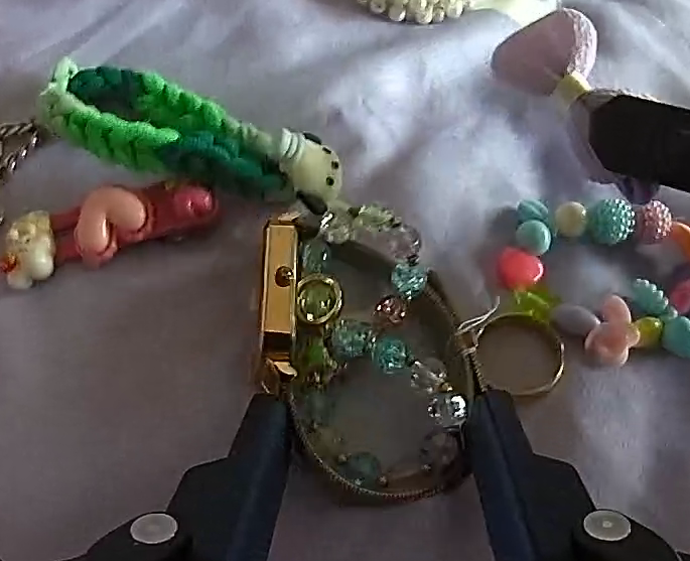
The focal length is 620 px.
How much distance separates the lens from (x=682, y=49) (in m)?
0.222

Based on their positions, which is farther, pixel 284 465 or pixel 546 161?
pixel 546 161

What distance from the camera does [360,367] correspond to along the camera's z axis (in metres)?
0.134

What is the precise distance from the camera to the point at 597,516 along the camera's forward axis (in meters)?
0.076

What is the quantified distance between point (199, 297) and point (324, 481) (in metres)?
0.053

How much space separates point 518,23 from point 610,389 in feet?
0.470

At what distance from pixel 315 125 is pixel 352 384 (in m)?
0.081

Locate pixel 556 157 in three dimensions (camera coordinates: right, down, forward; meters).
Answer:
(0.065, -0.038, 0.184)

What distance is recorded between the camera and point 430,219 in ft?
0.543

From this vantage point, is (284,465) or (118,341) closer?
(284,465)

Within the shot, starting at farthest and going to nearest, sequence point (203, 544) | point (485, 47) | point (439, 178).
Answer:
point (485, 47)
point (439, 178)
point (203, 544)

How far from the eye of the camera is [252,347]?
0.143m

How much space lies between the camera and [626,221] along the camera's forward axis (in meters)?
0.162

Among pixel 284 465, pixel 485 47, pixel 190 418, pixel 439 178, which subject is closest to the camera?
pixel 284 465

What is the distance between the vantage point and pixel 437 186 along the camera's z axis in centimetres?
17.2

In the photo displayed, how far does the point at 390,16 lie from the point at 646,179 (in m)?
0.113

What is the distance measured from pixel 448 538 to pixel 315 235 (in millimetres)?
75

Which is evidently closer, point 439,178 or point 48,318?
point 48,318

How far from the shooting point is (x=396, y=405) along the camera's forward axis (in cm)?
13.0

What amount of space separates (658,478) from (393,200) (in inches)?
3.88

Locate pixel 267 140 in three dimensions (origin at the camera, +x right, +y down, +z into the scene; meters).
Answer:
(-0.020, -0.036, 0.159)

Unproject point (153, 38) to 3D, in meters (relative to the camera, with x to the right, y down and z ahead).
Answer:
(-0.064, -0.078, 0.187)

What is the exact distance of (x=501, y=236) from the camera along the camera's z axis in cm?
16.6
